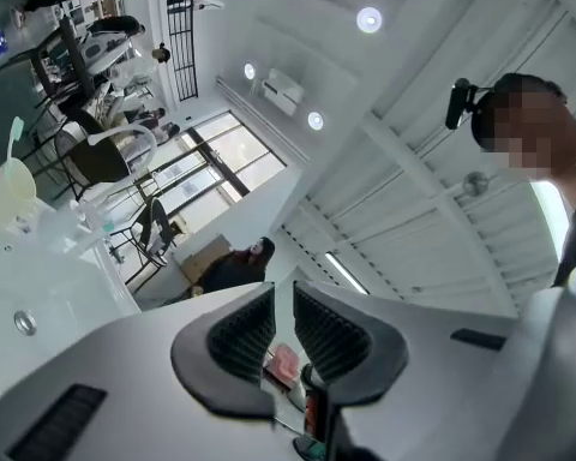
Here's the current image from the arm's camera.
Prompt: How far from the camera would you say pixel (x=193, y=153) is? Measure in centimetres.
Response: 510 centimetres

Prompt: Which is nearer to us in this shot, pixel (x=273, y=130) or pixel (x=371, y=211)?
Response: Pixel (x=371, y=211)

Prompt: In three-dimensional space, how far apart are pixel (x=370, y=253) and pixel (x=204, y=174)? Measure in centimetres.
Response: 502 centimetres

